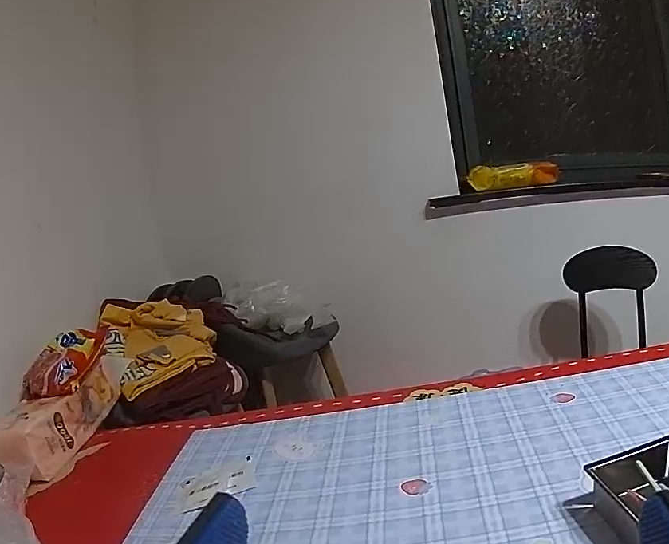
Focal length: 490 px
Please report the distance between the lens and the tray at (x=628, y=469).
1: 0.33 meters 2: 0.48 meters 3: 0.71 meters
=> 1
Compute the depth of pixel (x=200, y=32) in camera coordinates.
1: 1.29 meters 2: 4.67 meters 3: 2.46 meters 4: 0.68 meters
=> 1
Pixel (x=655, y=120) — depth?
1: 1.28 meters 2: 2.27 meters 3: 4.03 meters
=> 1
